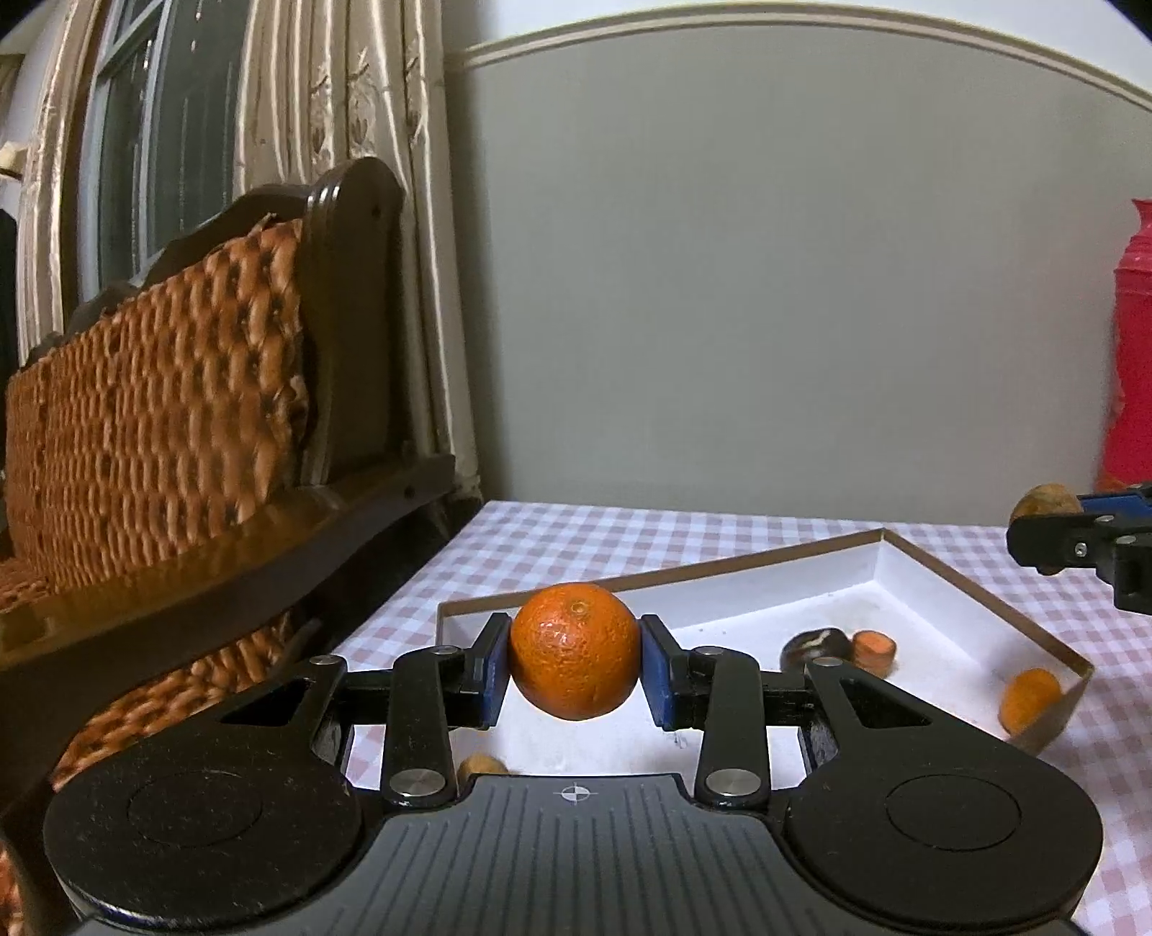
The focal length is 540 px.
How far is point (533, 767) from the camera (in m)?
0.24
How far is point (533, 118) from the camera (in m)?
0.49
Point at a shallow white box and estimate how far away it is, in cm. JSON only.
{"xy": [962, 641], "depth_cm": 28.2}
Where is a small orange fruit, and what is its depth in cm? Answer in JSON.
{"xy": [574, 641], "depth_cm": 12.7}
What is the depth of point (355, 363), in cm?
49.0
